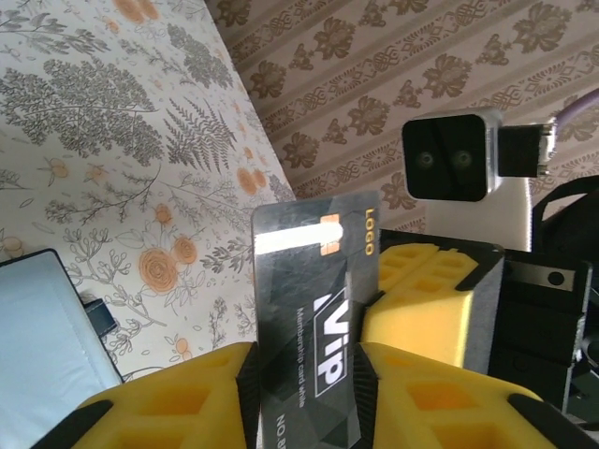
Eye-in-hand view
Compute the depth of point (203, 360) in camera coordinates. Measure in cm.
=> 7.9
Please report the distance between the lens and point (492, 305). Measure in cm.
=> 13.9
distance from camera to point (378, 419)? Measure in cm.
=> 7.1
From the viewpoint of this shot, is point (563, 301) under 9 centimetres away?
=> no
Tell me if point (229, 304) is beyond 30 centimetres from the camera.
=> yes
